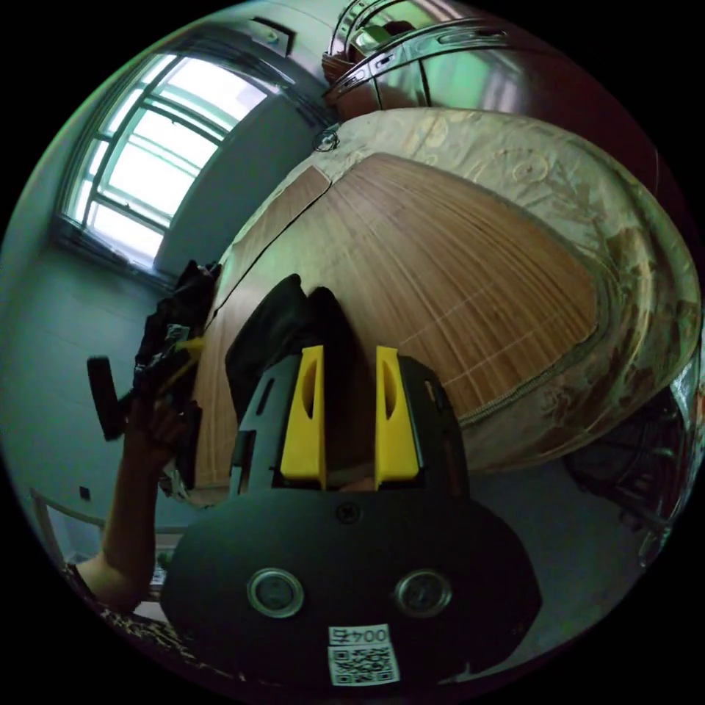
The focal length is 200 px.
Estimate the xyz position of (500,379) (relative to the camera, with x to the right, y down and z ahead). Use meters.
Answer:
(0.131, 0.019, 0.150)

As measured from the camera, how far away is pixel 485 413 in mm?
152

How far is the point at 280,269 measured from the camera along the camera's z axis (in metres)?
0.51

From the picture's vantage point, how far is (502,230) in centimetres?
17.5

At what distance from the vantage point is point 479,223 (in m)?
0.20

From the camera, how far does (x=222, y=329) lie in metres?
0.68

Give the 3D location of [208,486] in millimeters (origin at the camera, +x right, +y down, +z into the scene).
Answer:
(-414, 378, 442)

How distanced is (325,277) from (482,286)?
0.883 ft

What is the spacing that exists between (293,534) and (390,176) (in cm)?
55.8

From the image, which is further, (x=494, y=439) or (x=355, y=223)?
(x=355, y=223)

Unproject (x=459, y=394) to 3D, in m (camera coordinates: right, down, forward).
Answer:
(0.100, 0.034, 0.172)

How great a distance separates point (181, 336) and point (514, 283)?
3.930 ft

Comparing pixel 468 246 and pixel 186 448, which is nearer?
pixel 468 246

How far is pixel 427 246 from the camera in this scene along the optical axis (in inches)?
9.47

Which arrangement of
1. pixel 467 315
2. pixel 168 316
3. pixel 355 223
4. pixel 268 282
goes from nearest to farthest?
pixel 467 315, pixel 355 223, pixel 268 282, pixel 168 316

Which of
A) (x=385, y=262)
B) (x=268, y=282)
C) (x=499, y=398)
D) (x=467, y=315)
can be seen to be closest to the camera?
(x=499, y=398)

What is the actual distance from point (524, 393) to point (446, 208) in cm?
26.8

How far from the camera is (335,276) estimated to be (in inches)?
13.64

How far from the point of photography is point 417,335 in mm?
218

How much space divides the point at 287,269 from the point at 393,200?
30.1 cm

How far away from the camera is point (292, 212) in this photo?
24.80 inches

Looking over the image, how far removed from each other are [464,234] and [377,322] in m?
0.16
